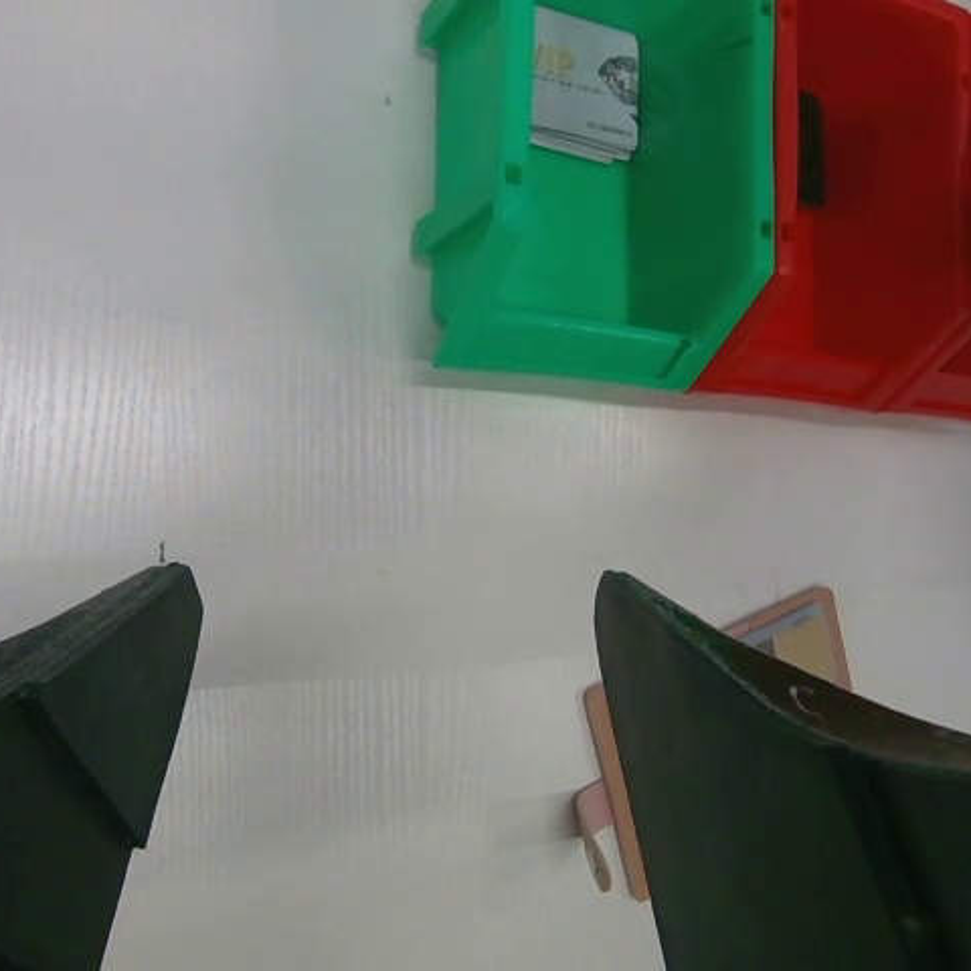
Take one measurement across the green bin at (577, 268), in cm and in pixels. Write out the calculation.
Real size: about 13.1 cm
Edges: (435, 195), (773, 195)
Apparent size = 773 - 435 = 338 px
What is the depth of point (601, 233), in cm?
36.1
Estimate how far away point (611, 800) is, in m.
0.358
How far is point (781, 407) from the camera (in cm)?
40.6
